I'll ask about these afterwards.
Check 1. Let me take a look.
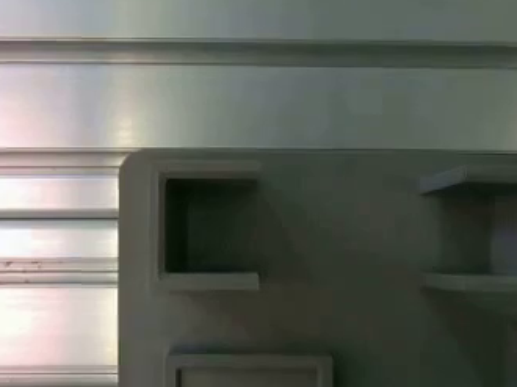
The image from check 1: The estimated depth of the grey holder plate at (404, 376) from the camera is 22.1 centimetres.
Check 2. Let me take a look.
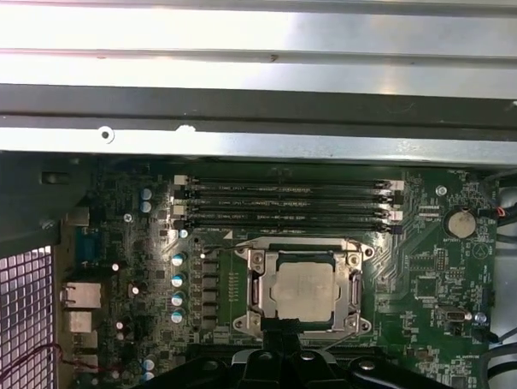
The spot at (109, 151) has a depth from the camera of 9.8 centimetres.
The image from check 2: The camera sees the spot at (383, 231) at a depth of 24.8 centimetres.
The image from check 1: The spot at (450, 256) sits 22.6 centimetres from the camera.
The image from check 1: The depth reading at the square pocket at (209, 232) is 22.1 centimetres.
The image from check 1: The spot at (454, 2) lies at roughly 24.0 centimetres from the camera.
